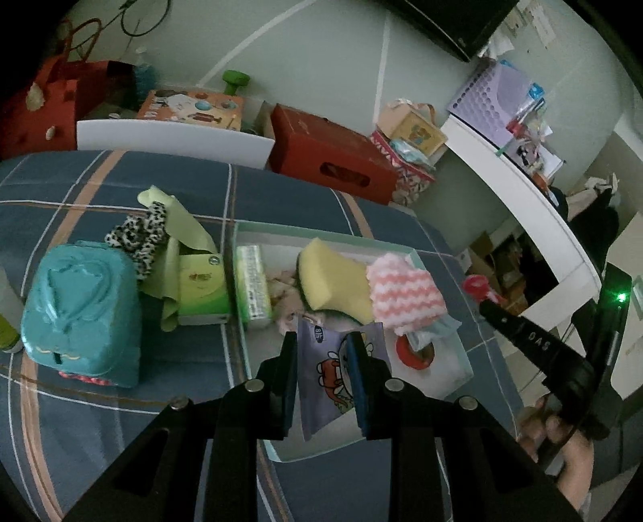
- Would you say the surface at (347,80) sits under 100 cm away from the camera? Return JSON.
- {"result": true}
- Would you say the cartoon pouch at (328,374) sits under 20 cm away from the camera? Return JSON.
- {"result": true}
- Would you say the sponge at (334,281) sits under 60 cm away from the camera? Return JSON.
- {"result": true}
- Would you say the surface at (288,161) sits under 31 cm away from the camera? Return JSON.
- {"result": false}
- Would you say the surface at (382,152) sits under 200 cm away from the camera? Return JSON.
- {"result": true}
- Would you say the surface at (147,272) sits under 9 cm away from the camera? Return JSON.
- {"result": false}
